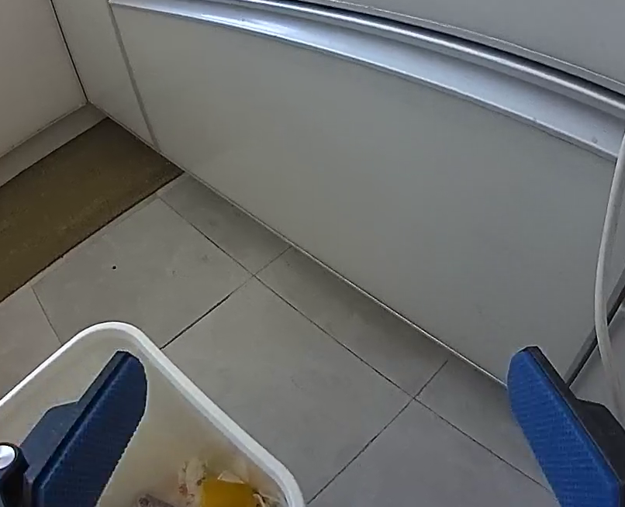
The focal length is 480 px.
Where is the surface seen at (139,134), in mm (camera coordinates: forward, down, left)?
(836, -219, 324)

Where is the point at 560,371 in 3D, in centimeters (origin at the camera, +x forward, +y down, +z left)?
(36.1, 10.3, -21.0)

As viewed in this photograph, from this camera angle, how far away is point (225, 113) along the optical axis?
531 mm

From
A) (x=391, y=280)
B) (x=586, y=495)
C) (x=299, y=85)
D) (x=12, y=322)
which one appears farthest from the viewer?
(x=12, y=322)

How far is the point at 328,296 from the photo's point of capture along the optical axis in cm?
65.9

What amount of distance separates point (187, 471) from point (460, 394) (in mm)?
324

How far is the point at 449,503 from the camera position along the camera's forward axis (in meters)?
0.449

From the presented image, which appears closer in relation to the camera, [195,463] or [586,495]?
[586,495]

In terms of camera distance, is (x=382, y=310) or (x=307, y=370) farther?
(x=382, y=310)

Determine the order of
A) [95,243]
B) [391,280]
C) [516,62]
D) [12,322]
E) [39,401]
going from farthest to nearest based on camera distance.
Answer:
[95,243], [12,322], [391,280], [39,401], [516,62]

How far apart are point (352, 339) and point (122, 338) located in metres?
0.341

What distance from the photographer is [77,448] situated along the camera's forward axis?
7.6cm

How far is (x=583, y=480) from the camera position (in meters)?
0.070

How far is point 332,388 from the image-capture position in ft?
1.854

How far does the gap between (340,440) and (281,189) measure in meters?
0.296

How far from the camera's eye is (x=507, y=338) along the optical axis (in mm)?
394

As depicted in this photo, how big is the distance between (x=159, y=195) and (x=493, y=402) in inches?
26.38

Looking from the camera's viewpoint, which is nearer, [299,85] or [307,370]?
[299,85]

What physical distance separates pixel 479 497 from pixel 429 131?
1.264 feet

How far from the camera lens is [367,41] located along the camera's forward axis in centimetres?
31.2

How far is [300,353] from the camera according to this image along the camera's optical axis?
605 millimetres

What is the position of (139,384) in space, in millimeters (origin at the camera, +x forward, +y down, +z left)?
(104, 31, 40)

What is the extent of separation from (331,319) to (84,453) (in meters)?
0.561
